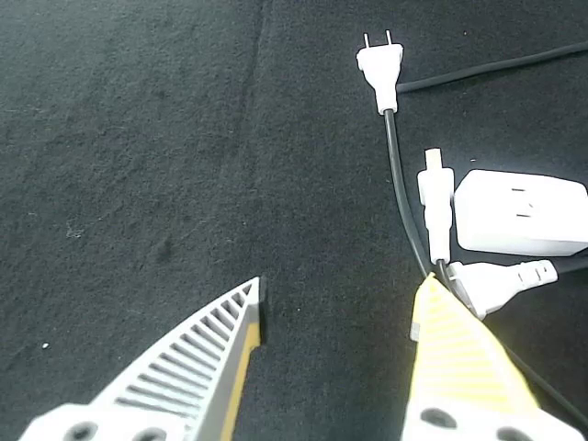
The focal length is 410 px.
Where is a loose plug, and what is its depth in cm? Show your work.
Location: (381, 64)
Endpoints: (361, 71), (399, 74)
Size in the image = √((399 - 361)² + (74 - 71)²) = 38 px
Actual size ≈ 2.1 cm
Distance from the camera = focal length × actual size / size in the image = 410 × 2.1 / 38 = 22.7 cm
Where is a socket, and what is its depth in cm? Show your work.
Location: (519, 215)
Endpoints: (517, 255), (524, 173)
Size in the image = √((524 - 517)² + (255 - 173)²) = 82 px
Actual size ≈ 3.4 cm
Distance from the camera = focal length × actual size / size in the image = 410 × 3.4 / 82 = 17.0 cm
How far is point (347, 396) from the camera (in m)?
0.160
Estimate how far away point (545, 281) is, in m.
0.166
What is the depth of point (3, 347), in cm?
18.8
